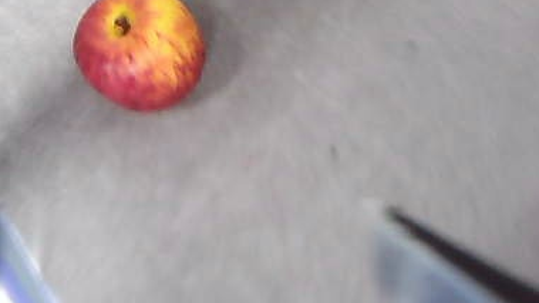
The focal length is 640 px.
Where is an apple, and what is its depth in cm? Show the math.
Position in the image: (138, 40)
Edge pixels: (95, 2), (187, 93)
Size in pixels = sqrt((187 - 95)^2 + (93 - 2)^2) = 129 px
Actual size: about 7.7 cm
Depth = focal length * actual size / size in pixels = 640 * 7.7 / 129 = 38.2 cm
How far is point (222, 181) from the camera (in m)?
0.380
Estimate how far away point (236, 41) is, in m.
0.405
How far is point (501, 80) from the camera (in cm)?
33.0
